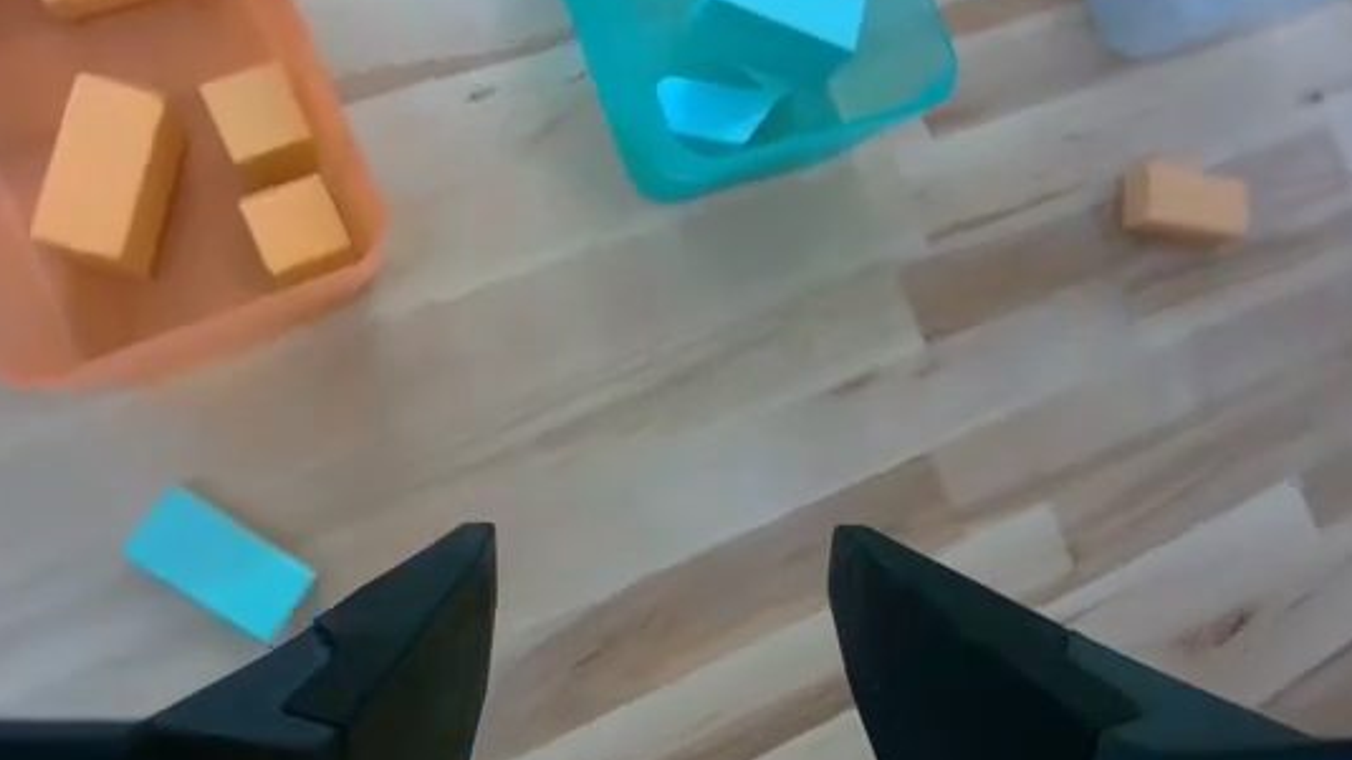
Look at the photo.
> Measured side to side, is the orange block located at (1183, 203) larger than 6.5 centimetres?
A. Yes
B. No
B
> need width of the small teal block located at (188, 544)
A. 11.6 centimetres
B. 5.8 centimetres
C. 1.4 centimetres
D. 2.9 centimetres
D
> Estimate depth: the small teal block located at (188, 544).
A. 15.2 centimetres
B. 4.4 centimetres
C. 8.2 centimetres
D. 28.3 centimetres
D
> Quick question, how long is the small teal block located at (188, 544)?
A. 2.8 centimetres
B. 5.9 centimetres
B
